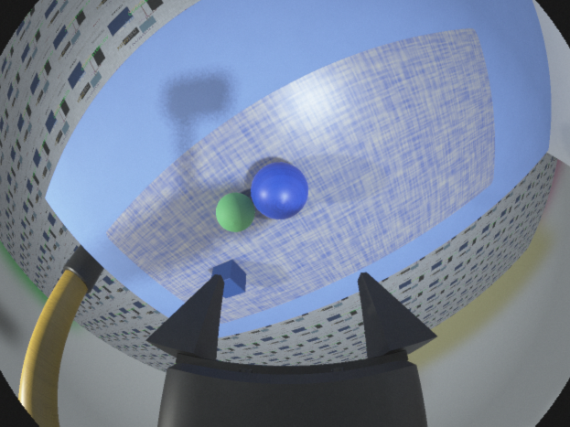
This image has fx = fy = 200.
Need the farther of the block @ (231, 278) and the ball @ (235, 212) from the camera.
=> The block.
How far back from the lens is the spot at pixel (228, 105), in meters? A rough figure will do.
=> 0.18 meters.
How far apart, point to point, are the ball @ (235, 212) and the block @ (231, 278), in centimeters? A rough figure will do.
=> 11 centimeters.
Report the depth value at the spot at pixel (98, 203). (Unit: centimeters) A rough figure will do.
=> 21 centimeters.
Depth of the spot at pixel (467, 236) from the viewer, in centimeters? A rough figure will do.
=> 143 centimeters.
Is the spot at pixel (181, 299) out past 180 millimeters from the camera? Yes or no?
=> Yes.
